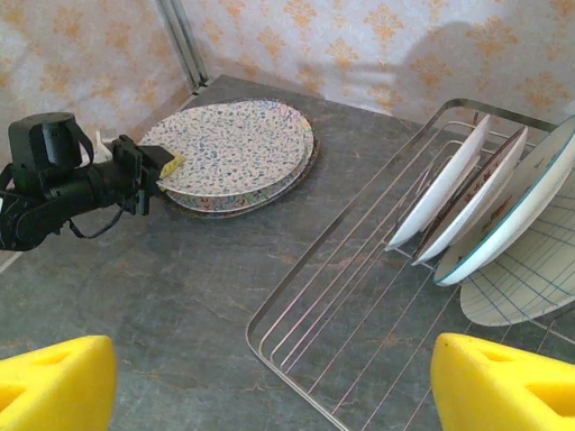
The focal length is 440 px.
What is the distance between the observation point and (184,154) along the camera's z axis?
676mm

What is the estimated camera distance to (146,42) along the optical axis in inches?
31.90

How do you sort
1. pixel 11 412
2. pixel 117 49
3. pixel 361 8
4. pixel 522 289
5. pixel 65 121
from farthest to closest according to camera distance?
1. pixel 117 49
2. pixel 361 8
3. pixel 65 121
4. pixel 522 289
5. pixel 11 412

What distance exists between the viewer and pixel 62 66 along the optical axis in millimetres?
697

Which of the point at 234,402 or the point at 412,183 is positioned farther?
the point at 412,183

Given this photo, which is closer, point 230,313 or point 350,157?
point 230,313

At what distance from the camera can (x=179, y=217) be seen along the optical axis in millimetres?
659

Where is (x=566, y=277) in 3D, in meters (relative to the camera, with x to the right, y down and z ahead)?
(0.210, 0.047, 0.339)

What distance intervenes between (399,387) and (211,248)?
29.6cm

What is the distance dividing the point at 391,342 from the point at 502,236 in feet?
0.625

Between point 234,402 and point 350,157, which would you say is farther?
point 350,157

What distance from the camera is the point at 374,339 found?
49.1 centimetres

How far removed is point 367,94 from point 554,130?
0.315m

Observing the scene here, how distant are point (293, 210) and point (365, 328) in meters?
0.199

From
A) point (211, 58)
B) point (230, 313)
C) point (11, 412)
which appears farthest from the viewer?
point (211, 58)

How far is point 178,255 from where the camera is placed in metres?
0.614

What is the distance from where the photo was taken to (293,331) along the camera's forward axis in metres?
0.515

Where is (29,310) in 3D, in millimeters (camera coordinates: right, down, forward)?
(-359, 132, 603)

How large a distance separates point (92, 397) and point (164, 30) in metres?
0.871

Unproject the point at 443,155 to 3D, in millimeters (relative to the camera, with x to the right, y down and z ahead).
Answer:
(225, -88, 639)

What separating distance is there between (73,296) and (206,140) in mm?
303

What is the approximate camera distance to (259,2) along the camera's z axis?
2.298 ft

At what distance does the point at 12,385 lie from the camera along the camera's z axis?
0.231 feet
